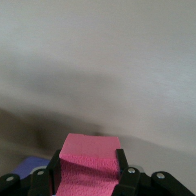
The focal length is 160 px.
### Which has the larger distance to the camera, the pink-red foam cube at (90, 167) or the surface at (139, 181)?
The pink-red foam cube at (90, 167) is more distant.

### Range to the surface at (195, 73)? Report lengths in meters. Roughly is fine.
I'd estimate 0.21 m.

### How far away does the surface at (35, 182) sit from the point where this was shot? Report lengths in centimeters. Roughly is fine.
It's about 10 cm away.

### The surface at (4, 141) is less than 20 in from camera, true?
yes

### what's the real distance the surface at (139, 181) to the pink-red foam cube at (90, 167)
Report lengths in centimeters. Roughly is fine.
Straight line: 5 cm.

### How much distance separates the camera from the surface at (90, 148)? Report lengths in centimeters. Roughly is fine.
Maybe 15 cm.

